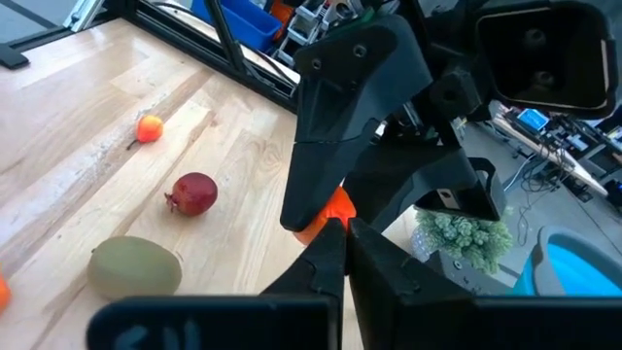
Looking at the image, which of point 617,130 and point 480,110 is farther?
point 617,130

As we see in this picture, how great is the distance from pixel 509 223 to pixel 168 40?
326.8 cm

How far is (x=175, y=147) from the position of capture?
16.21 inches

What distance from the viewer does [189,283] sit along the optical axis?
302 millimetres

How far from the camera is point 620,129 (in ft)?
14.005

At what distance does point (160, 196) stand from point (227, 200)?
0.078 metres

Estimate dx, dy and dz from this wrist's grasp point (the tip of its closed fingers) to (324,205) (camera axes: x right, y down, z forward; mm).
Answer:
(-6, -8, 6)

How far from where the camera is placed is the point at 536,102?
12.9cm

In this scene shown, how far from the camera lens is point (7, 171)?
11.29 inches

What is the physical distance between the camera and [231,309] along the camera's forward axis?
0.111ft

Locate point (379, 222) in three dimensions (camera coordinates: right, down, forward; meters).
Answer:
(0.028, 0.019, 0.132)

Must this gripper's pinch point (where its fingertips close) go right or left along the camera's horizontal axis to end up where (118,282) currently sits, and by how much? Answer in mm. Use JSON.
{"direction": "left", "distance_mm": 162}

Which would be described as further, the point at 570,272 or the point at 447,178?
the point at 570,272

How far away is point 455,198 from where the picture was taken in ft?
0.596

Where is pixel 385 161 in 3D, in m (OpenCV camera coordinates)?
(0.036, -0.008, 0.154)

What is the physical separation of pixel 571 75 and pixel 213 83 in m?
0.538

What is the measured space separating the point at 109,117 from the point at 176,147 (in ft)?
0.283

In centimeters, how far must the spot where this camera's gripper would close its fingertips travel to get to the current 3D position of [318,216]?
1.1

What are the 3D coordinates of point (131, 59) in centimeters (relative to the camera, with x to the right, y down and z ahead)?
(-28.5, -18.5, 48.7)

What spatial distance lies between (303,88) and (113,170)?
0.971ft

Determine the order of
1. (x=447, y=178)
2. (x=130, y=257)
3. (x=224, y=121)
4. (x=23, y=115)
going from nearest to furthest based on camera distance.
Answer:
(x=447, y=178) → (x=130, y=257) → (x=23, y=115) → (x=224, y=121)

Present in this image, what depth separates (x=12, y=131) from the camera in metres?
0.314

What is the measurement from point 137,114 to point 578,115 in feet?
1.491

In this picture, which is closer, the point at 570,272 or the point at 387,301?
the point at 387,301

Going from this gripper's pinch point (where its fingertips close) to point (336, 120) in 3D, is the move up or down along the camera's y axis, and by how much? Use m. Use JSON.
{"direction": "up", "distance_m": 0.042}

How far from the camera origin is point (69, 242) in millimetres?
272

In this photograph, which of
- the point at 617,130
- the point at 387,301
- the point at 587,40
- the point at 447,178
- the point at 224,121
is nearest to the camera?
the point at 387,301
